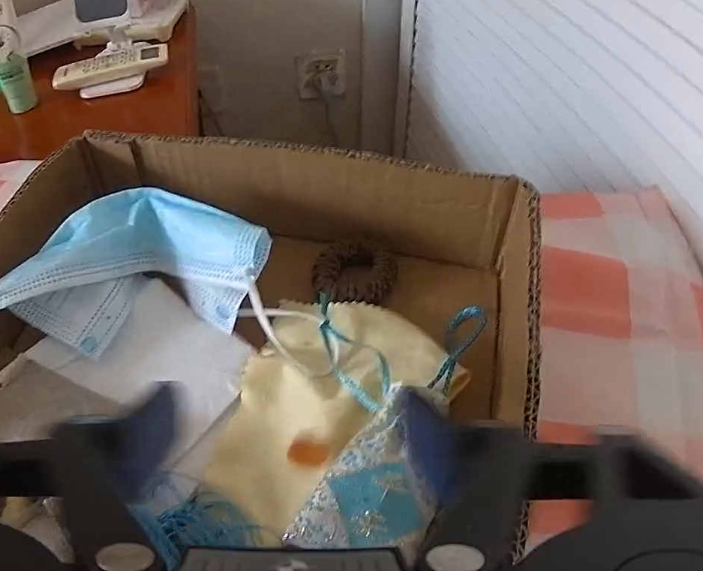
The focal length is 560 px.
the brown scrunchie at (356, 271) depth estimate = 11 in
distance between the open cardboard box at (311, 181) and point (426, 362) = 4 in
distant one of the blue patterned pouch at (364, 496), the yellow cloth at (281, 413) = the yellow cloth
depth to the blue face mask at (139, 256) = 10 in
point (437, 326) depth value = 11 in
